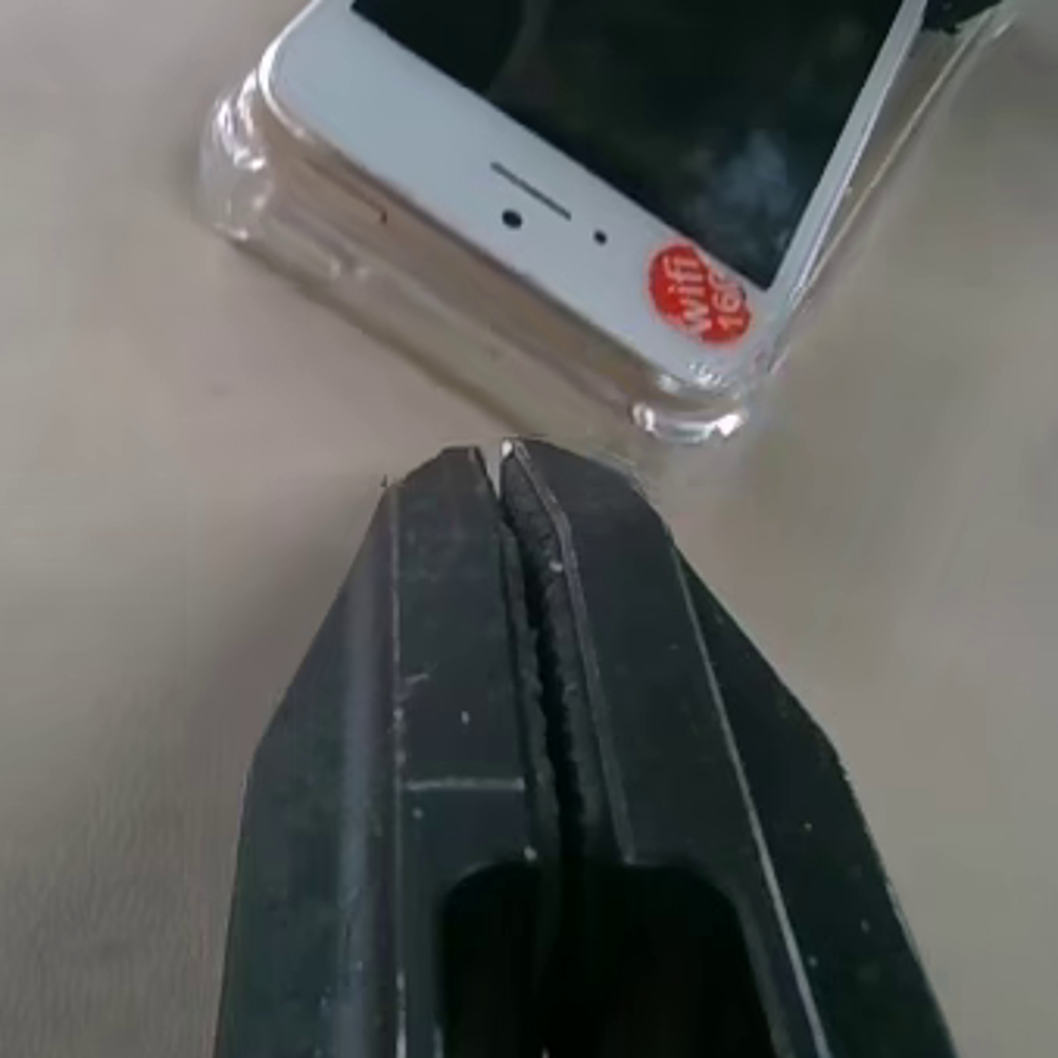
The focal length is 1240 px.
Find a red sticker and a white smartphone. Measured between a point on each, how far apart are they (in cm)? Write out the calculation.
Red sticker: at (694, 298), depth ≈ 12.4 cm
White smartphone: at (613, 54), depth ≈ 13.6 cm
Offset across the image ≈ 2.9 cm
Depth offset = 13.6 − 12.4 = 1.2 cm
Distance = √(offset across the image² + depth offset²) = √(2.9² + 1.2²) = 3.1 cm
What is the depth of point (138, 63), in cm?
12.9
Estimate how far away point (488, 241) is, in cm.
12.0
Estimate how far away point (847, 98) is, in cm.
14.4
